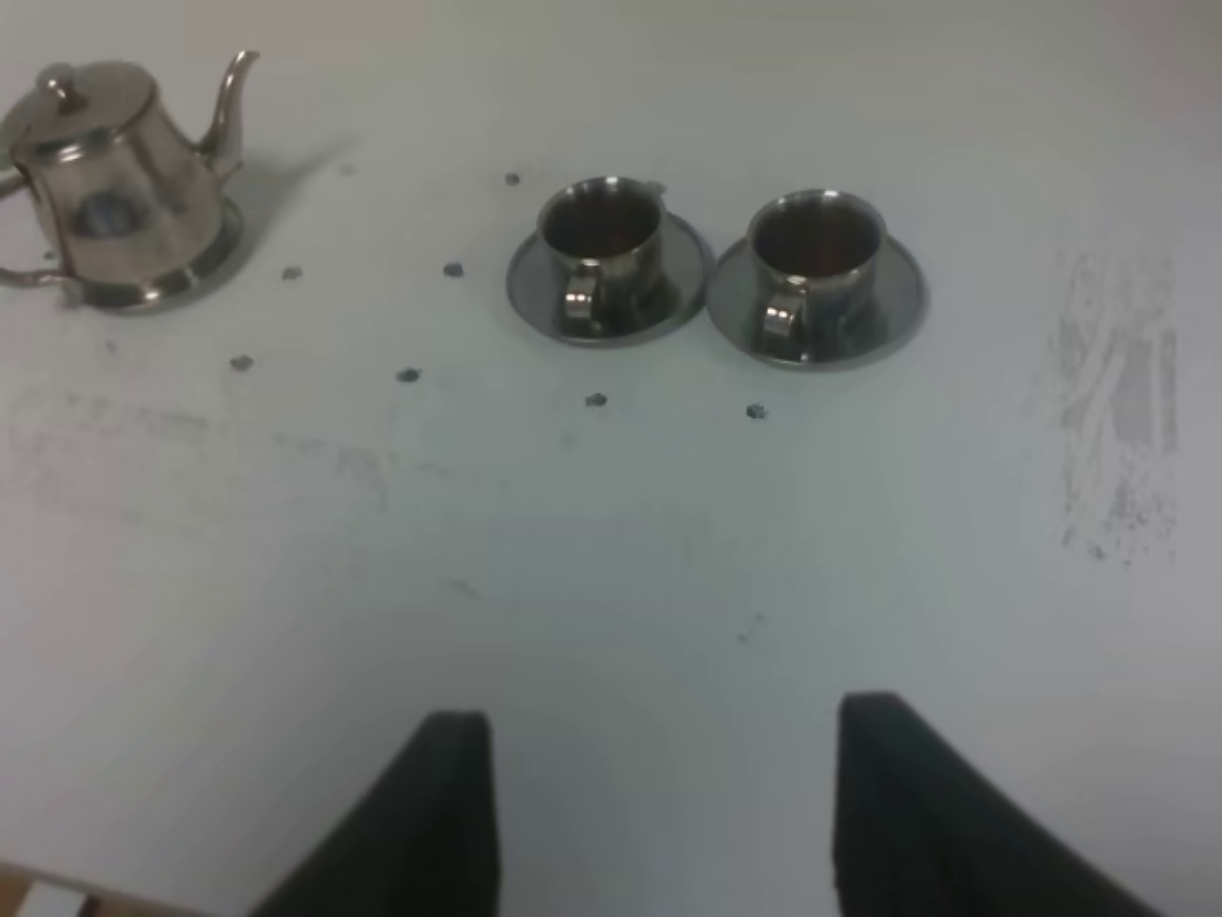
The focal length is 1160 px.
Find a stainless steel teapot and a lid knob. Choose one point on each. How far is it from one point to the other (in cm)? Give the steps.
Stainless steel teapot: pixel (138, 218), depth ≈ 53.5 cm
Lid knob: pixel (58, 77), depth ≈ 51.5 cm
Difference across the image ≈ 6.4 cm
Depth difference = 53.5 − 51.5 = 2.0 cm
Distance = √(difference across the image² + depth difference²) = √(6.4² + 2.0²) = 6.7 cm
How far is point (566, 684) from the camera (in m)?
0.410
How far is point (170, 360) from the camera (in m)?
0.545
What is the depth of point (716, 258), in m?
0.552
